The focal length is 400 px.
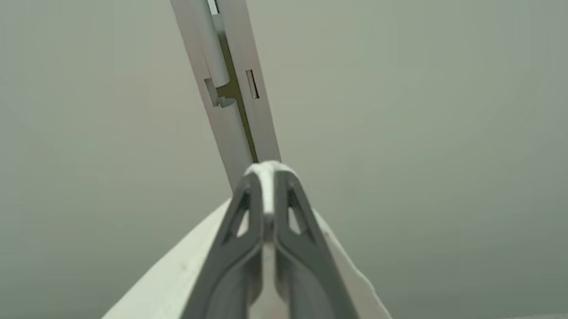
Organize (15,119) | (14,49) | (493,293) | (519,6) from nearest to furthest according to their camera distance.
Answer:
(519,6) → (14,49) → (15,119) → (493,293)

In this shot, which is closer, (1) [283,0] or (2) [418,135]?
(1) [283,0]

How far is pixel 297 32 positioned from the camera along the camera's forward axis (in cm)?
43.5

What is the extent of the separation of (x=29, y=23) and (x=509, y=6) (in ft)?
1.715

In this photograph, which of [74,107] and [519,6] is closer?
[519,6]

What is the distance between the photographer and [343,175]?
0.518 meters

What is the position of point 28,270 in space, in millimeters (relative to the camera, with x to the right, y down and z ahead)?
(-422, 184, 631)

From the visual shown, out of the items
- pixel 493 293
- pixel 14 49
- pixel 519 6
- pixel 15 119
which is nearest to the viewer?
pixel 519 6

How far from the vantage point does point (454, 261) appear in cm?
56.9

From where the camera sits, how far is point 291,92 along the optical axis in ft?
1.537

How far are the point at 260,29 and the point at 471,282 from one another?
0.453 m

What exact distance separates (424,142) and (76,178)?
0.462 m

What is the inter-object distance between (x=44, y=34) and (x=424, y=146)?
0.471 metres

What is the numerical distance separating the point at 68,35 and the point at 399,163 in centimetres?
42.5

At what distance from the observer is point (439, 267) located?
1.893 ft

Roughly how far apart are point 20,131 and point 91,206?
141mm

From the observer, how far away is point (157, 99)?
482mm

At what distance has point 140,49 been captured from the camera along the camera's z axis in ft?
1.488

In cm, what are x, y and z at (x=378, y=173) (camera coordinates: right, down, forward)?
(11.8, 1.8, 51.3)

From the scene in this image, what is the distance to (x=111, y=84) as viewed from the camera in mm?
474

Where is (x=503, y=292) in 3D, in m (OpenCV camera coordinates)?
(0.310, 0.189, 0.590)

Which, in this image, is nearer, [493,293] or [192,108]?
[192,108]

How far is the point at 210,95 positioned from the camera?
0.478 meters
